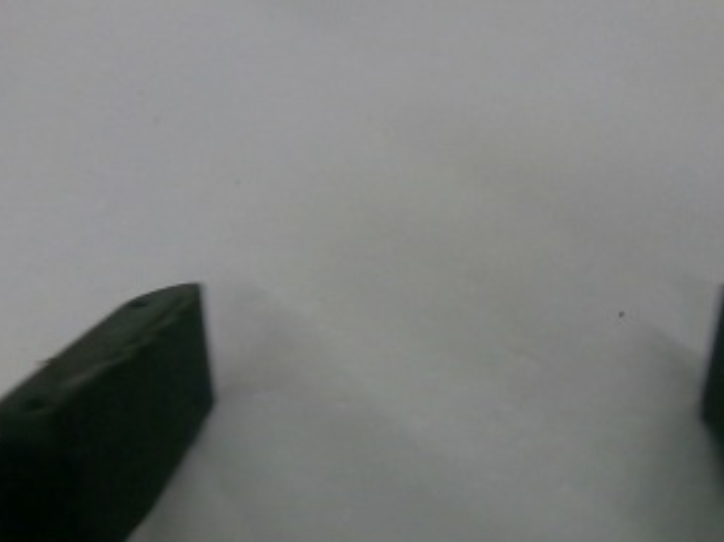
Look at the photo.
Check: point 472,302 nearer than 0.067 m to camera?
No.
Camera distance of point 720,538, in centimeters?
8.7 cm.
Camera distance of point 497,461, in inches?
3.7 in.
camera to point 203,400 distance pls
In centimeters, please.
9.8 cm.
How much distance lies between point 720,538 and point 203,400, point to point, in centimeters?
9.0 cm.
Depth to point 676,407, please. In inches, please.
3.8 in.
